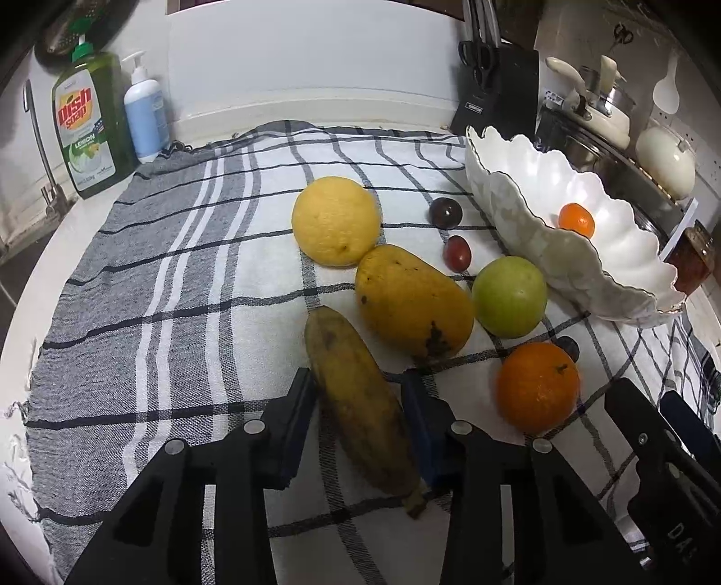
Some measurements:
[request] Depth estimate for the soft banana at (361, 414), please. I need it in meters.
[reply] 0.095
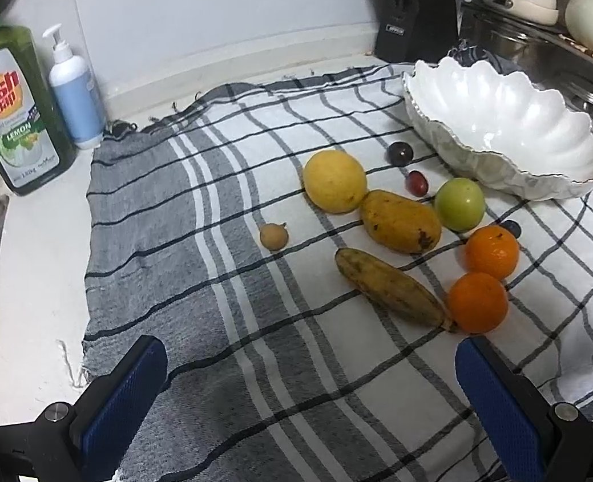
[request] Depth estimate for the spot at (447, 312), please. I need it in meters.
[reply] 0.245
